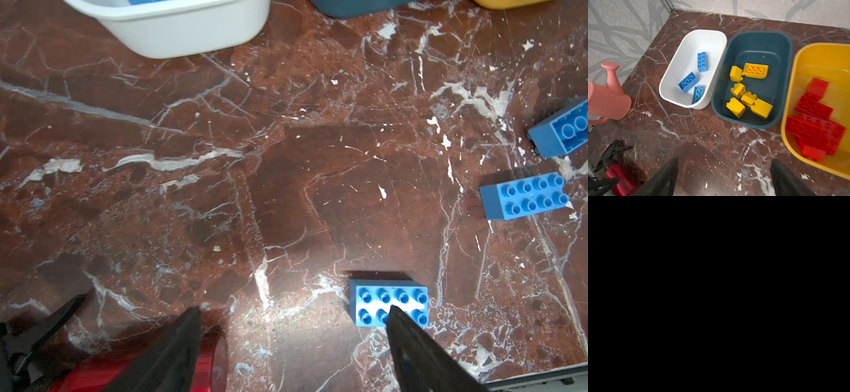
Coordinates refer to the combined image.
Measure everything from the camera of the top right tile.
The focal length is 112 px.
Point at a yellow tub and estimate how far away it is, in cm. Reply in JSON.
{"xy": [843, 58], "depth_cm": 25.8}
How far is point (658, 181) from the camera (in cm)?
6.8
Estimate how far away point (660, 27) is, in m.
0.621
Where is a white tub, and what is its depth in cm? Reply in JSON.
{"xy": [670, 77], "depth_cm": 36.9}
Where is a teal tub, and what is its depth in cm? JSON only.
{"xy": [756, 47], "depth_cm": 34.9}
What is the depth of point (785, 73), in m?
0.253
